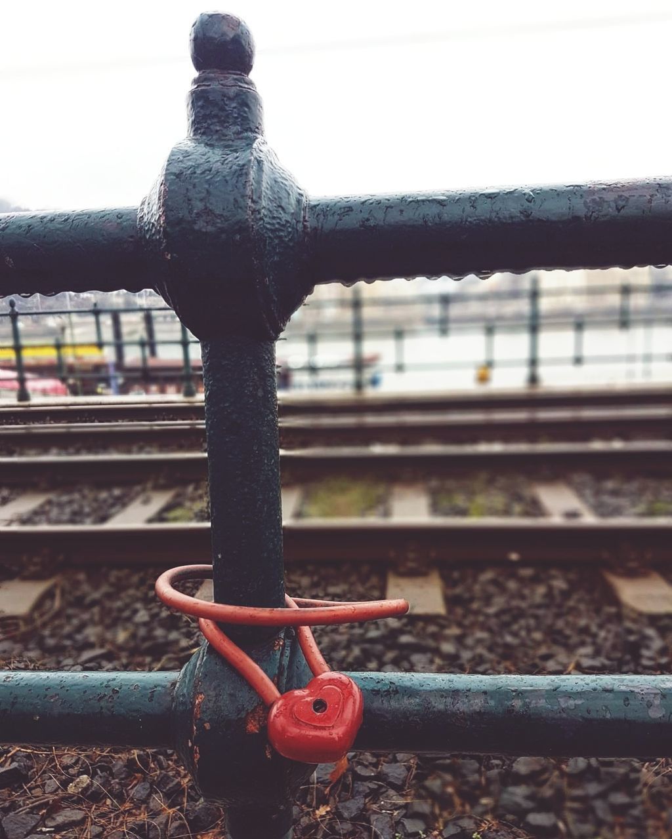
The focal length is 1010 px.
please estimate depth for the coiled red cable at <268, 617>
About 68.1 centimeters.
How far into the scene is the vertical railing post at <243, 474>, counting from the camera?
I'd estimate 68.5 centimeters.
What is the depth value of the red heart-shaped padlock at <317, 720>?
The red heart-shaped padlock at <317, 720> sits about 65.8 centimeters away.
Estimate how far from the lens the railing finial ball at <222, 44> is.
Close to 65.7 centimeters.
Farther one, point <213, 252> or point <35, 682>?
point <35, 682>
